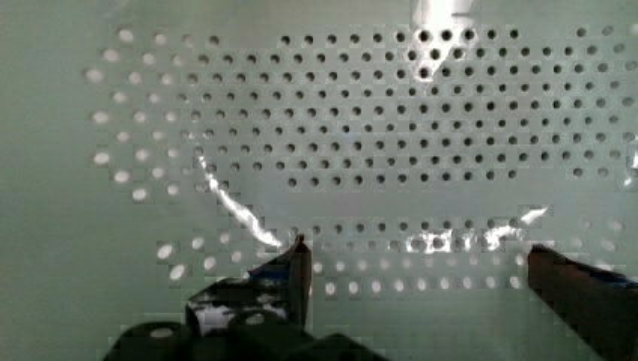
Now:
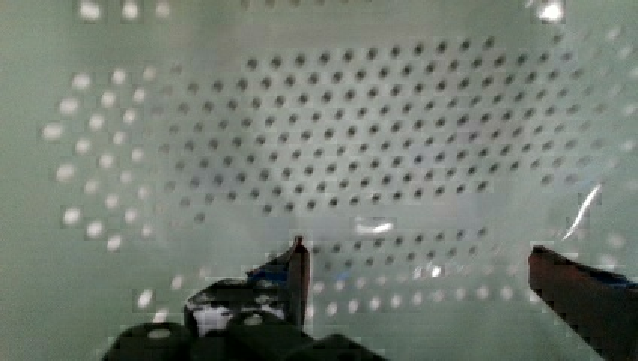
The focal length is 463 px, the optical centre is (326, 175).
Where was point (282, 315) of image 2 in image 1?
on the gripper
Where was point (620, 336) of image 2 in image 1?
on the gripper
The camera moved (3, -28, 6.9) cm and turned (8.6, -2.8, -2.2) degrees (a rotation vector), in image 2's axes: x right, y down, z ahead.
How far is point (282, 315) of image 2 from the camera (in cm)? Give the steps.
Same point in image 1: it moves with the camera, so can't triangulate
Depth by eye ≈ 10.9 cm
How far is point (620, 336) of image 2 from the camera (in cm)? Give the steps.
Same point in image 1: it moves with the camera, so can't triangulate
Depth by eye ≈ 12.0 cm
